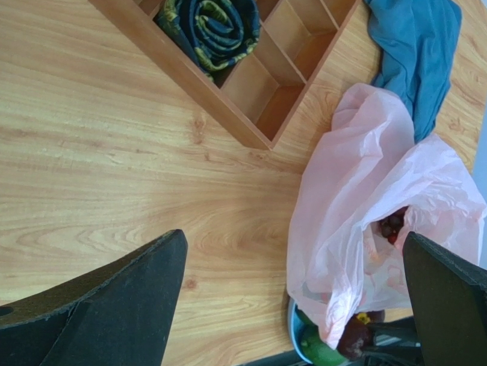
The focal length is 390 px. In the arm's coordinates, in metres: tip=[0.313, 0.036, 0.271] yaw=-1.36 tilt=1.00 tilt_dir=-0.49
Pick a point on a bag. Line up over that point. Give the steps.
Bag: pixel (358, 207)
Going straight down, the gripper lands at: (79, 175)
Offset right in the image: about 0.230 m
Offset up in the image: about -0.042 m
Image right, in the arm's axes = (cos(yaw), sin(yaw)) = (cos(-1.36), sin(-1.36)) = (0.209, -0.978)
Image up, in the arm's axes = (-sin(yaw), cos(yaw)) = (0.978, 0.209)
Move = offset right * image right + offset up * image up = 0.230 * (0.209, -0.978) + (-0.042) * (0.978, 0.209) = (0.007, -0.234) m
New position = tip + move = (0.313, 0.036) + (0.007, -0.234) = (0.320, -0.198) m
Length of the move = sqrt(0.007^2 + (-0.234)^2) = 0.234 m
Lined up to begin with (within 0.02 m)? 0.234 >= 0.02, so no
